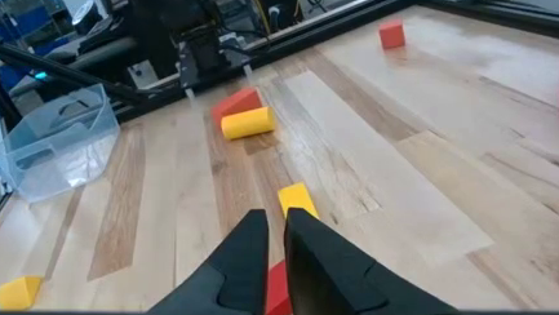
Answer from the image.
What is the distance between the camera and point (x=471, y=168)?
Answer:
35.0 centimeters
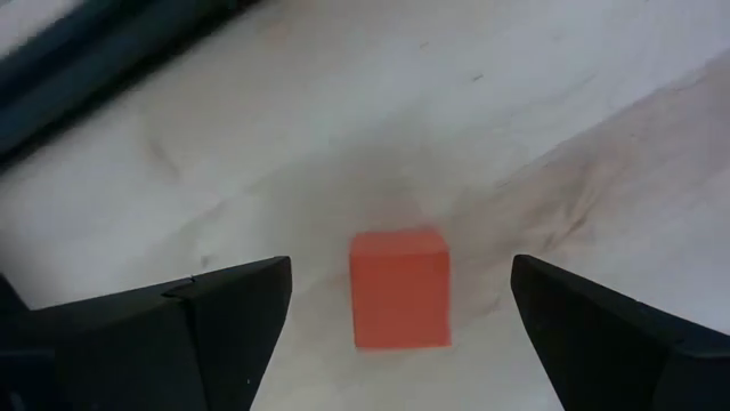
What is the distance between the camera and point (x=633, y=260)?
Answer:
13.9 centimeters
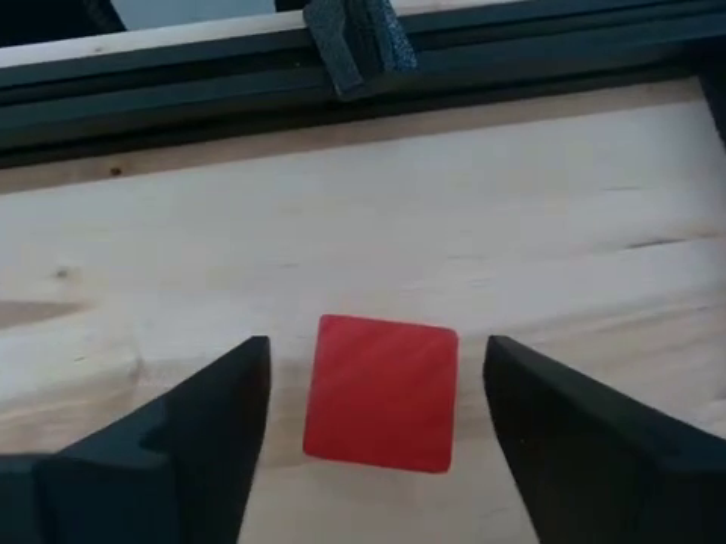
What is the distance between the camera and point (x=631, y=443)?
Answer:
6.4 centimeters
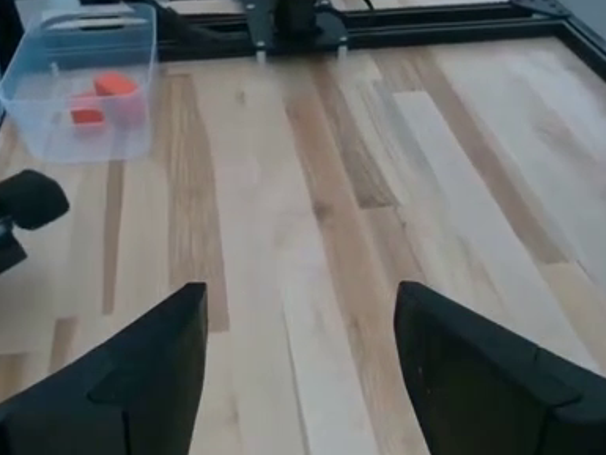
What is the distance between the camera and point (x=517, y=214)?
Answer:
50.4 centimeters
